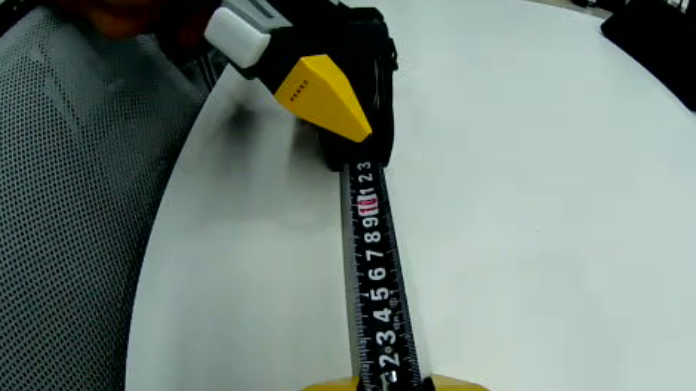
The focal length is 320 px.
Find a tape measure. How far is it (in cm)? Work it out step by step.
Pixel: (378, 311)
Edge pixels: (346, 292), (402, 282)
Size in the image = sqrt((402 - 346)^2 + (292 - 282)^2) = 57 px
True size: about 2.5 cm
Depth = focal length * true size / size in the image = 320 * 2.5 / 57 = 14.0 cm
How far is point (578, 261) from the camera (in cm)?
15.2
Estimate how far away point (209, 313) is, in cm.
14.3
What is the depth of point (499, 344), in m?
0.132
